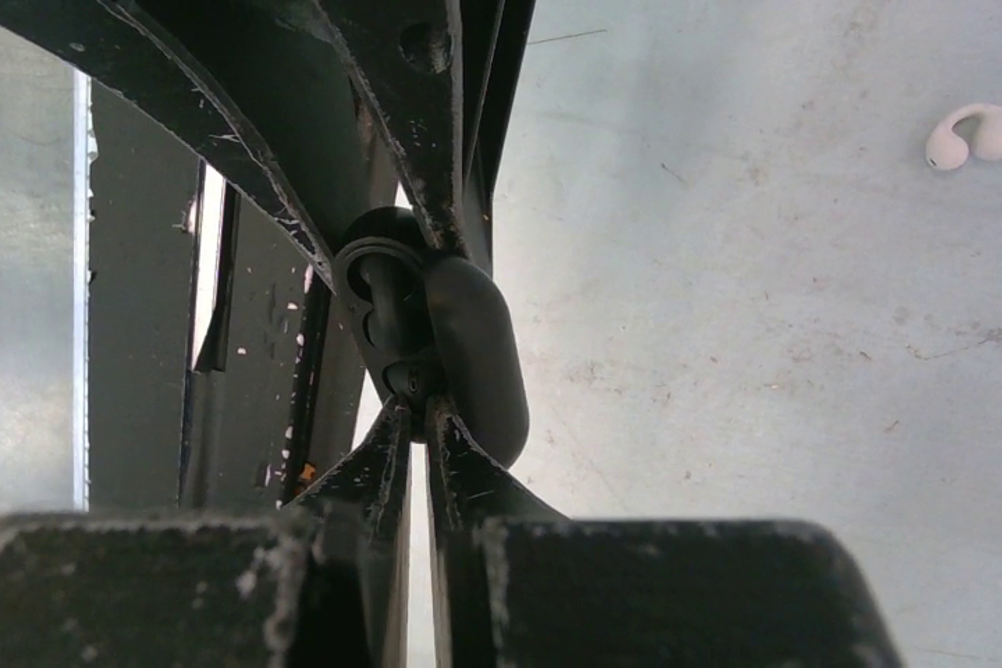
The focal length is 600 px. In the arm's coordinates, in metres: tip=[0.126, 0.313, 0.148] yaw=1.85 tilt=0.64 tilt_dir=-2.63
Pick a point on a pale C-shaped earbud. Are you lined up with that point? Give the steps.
Pale C-shaped earbud: pixel (947, 149)
Spot straight below the gripper: (472, 294)
Gap right in the picture: about 0.182 m
Gap up in the picture: about 0.063 m
Picture right, in the arm's axes = (cos(yaw), sin(yaw)) = (cos(1.85), sin(1.85)) = (-0.276, 0.961)
Picture up, in the arm's axes = (-sin(yaw), cos(yaw)) = (-0.961, -0.276)
Move = gap right * picture right + gap up * picture up = 0.182 * (-0.276, 0.961) + 0.063 * (-0.961, -0.276) = (-0.111, 0.158) m
New position = tip + move = (0.126, 0.313) + (-0.111, 0.158) = (0.015, 0.471) m
Distance to move = sqrt((-0.111)^2 + 0.158^2) = 0.193 m
Lined up (within 0.02 m)? 0.193 >= 0.02, so no
